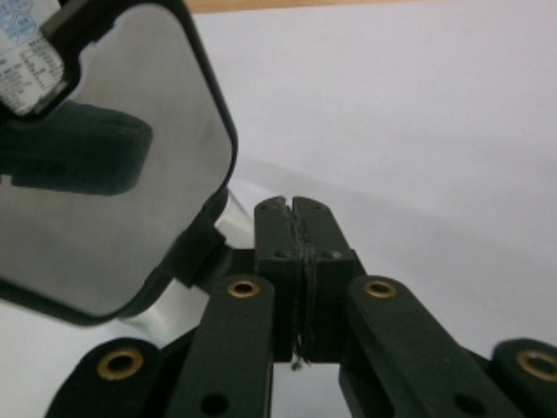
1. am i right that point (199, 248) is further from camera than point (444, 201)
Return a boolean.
false
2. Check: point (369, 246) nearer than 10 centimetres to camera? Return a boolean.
false
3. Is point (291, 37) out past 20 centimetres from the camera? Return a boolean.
true
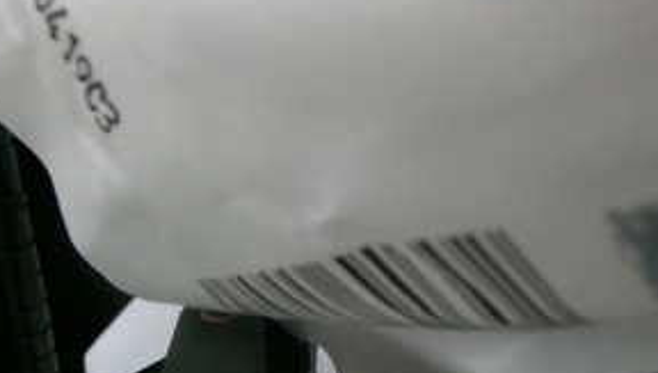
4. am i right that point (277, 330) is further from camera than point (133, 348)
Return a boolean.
false
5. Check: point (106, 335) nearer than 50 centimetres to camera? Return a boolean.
true
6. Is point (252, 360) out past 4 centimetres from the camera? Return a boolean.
true
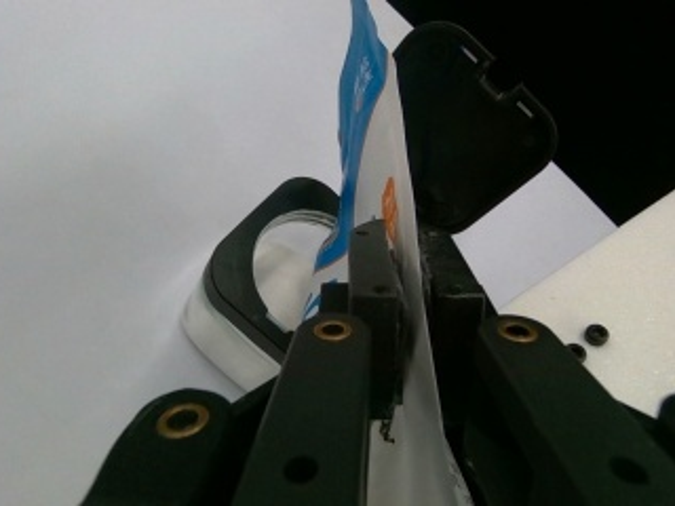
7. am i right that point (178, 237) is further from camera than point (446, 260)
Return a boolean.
true
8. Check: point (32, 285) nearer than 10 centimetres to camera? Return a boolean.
false
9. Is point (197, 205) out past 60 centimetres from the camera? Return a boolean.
false
